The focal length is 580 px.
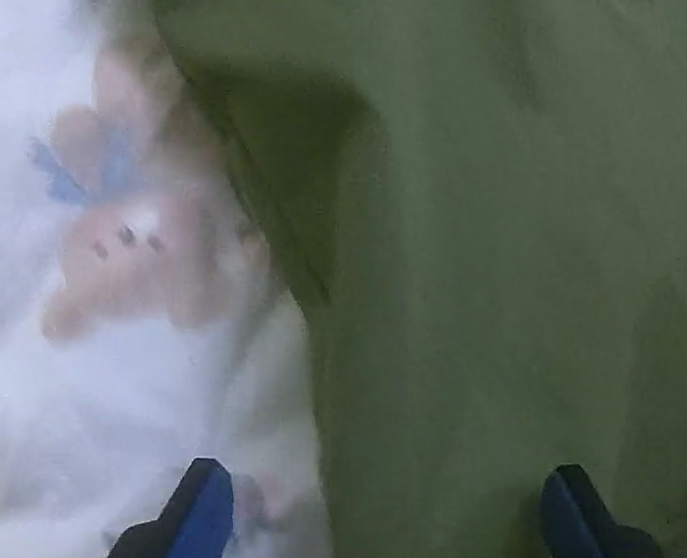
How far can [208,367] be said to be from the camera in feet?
0.39

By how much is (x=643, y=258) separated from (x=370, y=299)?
76 mm

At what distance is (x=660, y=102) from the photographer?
15.1 cm

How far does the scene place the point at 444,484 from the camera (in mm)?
107

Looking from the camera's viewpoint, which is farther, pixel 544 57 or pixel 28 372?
pixel 544 57

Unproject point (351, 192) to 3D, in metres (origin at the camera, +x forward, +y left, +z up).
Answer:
(0.111, -0.001, 0.017)

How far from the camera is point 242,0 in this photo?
11.6 centimetres

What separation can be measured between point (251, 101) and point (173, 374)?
0.195 feet

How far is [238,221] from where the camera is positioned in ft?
0.42

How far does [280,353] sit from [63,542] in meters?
0.06

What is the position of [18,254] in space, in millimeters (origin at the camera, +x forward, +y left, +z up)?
(110, 70, 7)

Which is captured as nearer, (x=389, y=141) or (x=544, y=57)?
(x=389, y=141)

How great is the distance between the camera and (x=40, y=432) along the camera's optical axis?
104 millimetres

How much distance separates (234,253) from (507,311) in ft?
0.20

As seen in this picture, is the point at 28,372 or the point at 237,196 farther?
the point at 237,196

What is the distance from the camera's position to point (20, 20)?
0.394ft

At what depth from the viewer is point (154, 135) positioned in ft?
0.41

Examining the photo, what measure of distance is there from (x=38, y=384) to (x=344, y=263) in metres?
0.07

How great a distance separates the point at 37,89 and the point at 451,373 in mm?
113

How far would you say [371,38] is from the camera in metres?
0.12

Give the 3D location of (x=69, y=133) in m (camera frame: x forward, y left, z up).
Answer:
(0.119, 0.063, 0.034)
